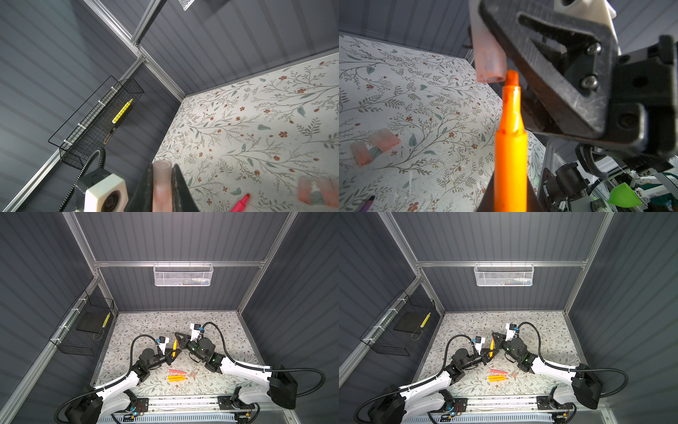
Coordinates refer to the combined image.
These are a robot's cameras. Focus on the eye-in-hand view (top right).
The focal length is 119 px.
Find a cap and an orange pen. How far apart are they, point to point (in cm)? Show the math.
Cap: pixel (488, 60), depth ≈ 5.3 cm
Orange pen: pixel (510, 146), depth ≈ 5.2 cm
Difference across the image ≈ 3.7 cm
Depth difference = 5.3 - 5.2 = 0.1 cm
Straight-line distance = sqrt(difference across the image^2 + depth difference^2) = sqrt(3.7^2 + 0.1^2) = 3.7 cm
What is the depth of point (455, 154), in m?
0.310
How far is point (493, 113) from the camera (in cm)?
55.3
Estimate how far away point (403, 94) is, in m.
0.326
